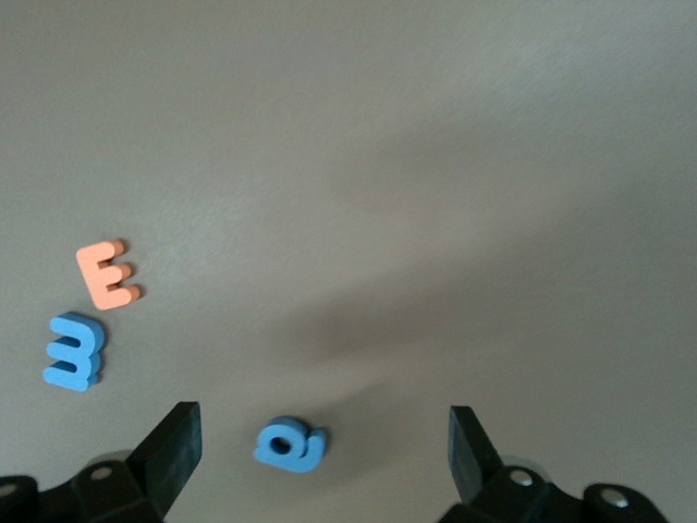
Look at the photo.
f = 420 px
Q: Estimate the small chunky blue toy letter at 81,343's real width, not how big it looks in the image. Use cm.
A: 2.5 cm
Q: Kindly provide the distance between the orange letter at 102,277 and the small chunky blue toy letter at 81,343. Use cm.
A: 3.8 cm
Q: What is the maximum extent of the small chunky blue toy letter at 81,343, in cm?
A: 3.8 cm
